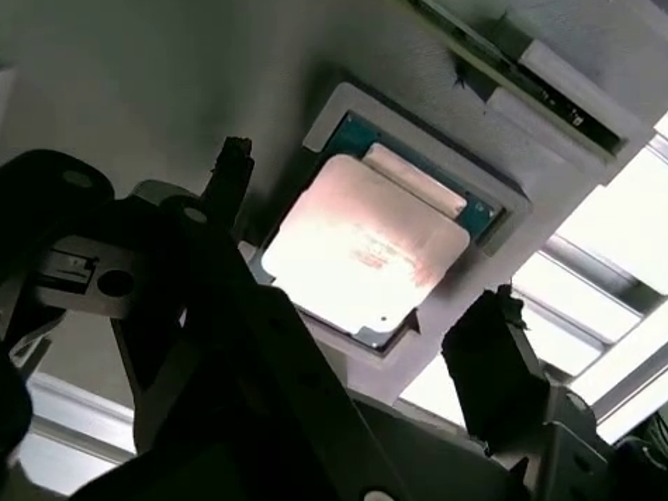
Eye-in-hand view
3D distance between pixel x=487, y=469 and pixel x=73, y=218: 78 millimeters
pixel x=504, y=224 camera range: 142 millimeters
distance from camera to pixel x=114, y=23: 129 millimeters
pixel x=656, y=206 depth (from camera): 161 millimeters
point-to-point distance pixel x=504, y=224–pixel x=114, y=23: 105 millimeters
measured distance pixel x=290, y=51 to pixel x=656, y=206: 111 millimeters
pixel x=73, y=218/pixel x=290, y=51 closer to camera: pixel x=73, y=218
